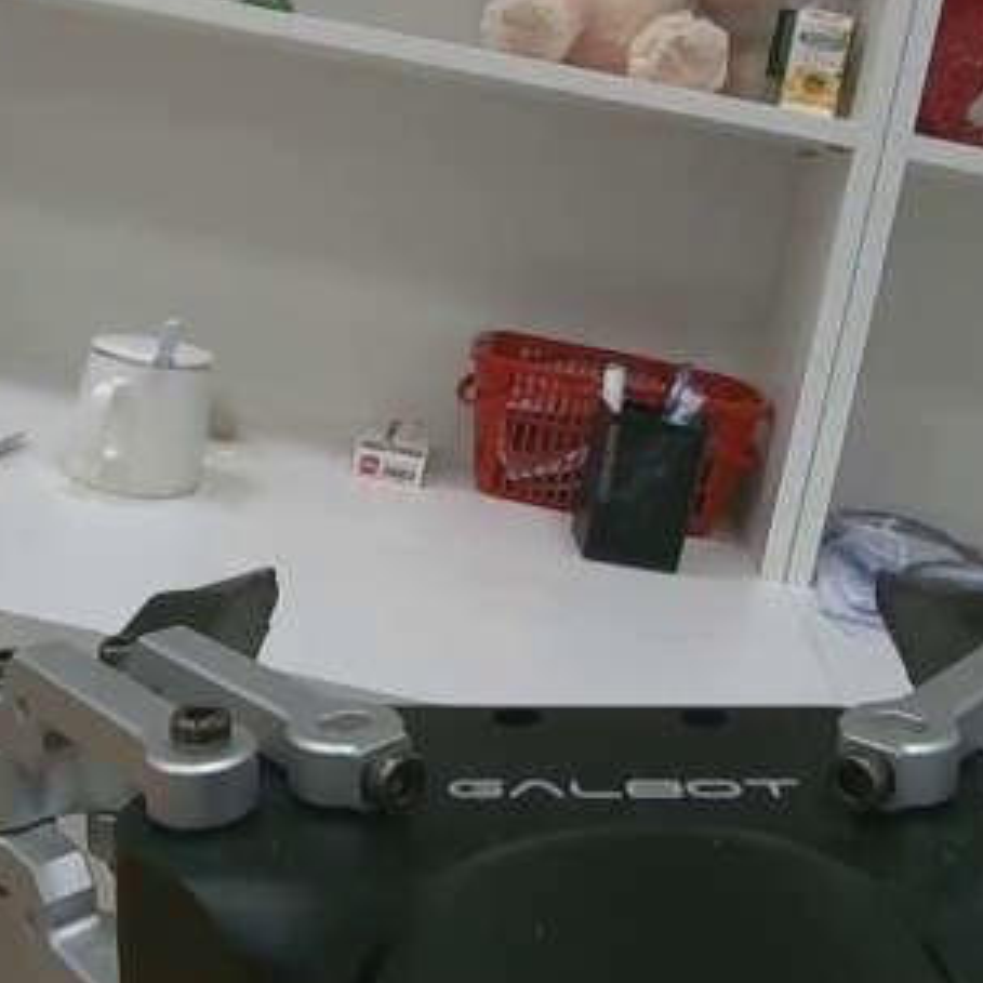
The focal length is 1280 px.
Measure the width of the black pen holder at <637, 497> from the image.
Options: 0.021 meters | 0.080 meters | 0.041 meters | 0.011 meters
0.080 meters

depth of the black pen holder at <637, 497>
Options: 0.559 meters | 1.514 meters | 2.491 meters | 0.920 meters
0.920 meters

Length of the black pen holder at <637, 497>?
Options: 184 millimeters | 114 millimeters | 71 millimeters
114 millimeters

